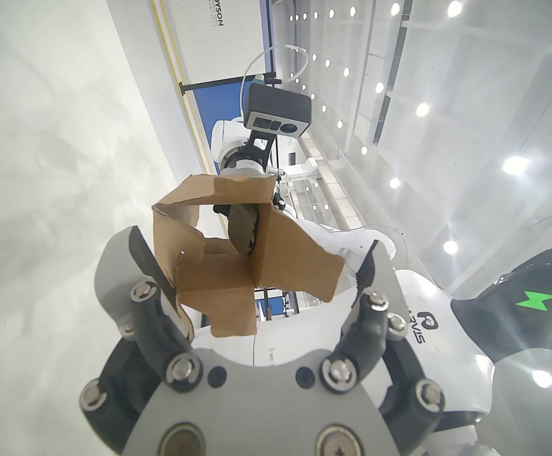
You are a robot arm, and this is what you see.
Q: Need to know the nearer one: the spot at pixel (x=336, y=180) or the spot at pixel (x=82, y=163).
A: The spot at pixel (x=82, y=163).
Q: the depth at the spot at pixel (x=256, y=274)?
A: 6.9 in.
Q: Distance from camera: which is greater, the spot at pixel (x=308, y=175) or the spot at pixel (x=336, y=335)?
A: The spot at pixel (x=308, y=175).
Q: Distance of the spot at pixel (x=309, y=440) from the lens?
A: 1.8 in.
